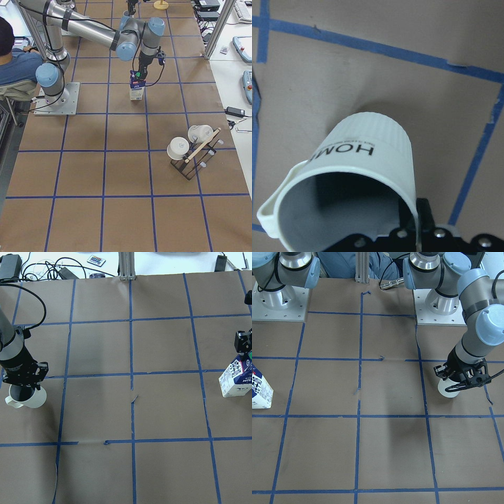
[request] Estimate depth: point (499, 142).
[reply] 253mm
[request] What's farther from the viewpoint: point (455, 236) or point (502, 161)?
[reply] point (502, 161)
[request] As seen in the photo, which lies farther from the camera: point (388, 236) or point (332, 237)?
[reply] point (332, 237)
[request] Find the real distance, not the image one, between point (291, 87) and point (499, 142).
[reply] 225mm
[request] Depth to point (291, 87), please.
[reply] 253mm
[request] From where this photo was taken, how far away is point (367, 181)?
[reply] 224mm
